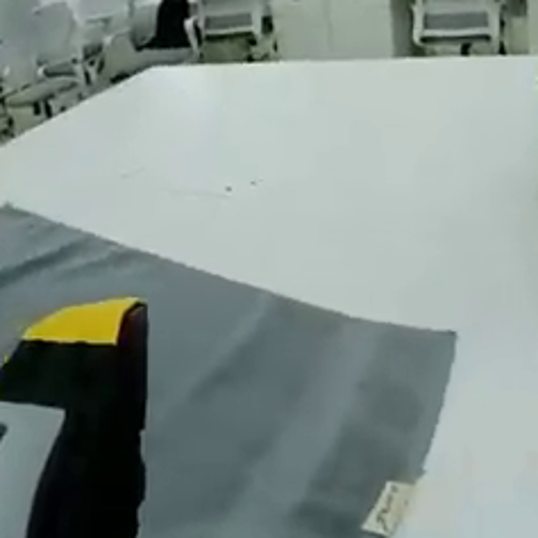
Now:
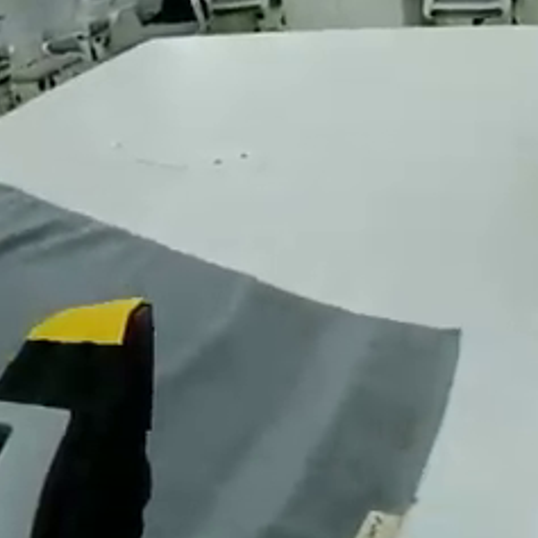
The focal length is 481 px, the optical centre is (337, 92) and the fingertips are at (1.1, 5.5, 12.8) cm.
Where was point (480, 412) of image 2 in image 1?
[476, 405]
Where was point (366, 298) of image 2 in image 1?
[369, 306]
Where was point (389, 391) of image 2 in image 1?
[394, 385]
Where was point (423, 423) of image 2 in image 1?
[425, 411]
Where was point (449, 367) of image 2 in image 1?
[446, 365]
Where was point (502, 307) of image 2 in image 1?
[491, 311]
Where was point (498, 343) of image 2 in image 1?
[491, 343]
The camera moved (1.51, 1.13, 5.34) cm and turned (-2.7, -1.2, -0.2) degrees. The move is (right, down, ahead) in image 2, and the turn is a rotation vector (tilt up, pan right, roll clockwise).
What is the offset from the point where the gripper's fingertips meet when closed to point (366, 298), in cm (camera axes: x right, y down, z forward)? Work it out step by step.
In image 1: (369, 306)
Lens distortion: too large to triangulate
Depth: about 34.4 cm
Right of the camera: about 2.2 cm
Down from the camera: about 15.8 cm
Offset = (right, down, depth) - fingertips = (2.2, 15.8, 34.4) - (1.1, 5.5, 12.8) = (1.1, 10.3, 21.6) cm
If I closed now, would that point be between the fingertips? no
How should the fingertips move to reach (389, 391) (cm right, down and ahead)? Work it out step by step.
In image 1: (394, 385)
Lens distortion: too large to triangulate
Depth: about 26.0 cm
Right of the camera: about 3.2 cm
Down from the camera: about 18.9 cm
Offset = (right, down, depth) - fingertips = (3.2, 18.9, 26.0) - (1.1, 5.5, 12.8) = (2.1, 13.4, 13.2) cm
If I closed now, would that point be between the fingertips? no
